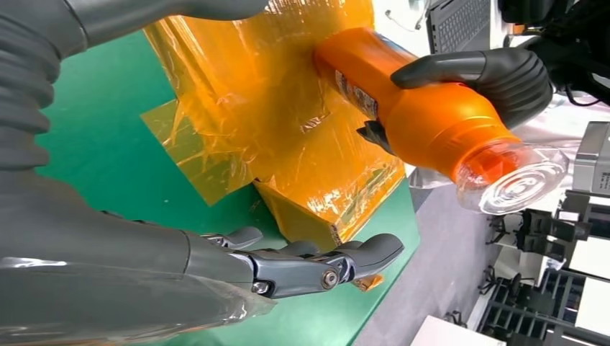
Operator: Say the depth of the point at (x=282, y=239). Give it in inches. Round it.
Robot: 15 in.
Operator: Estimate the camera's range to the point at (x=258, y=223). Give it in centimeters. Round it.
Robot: 35 cm.
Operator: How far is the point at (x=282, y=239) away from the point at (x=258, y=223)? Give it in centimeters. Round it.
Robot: 5 cm.
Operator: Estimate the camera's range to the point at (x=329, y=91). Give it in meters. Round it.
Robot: 0.40 m.
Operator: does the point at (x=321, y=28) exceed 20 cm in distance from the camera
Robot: Yep.
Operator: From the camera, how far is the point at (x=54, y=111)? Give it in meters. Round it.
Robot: 0.20 m.
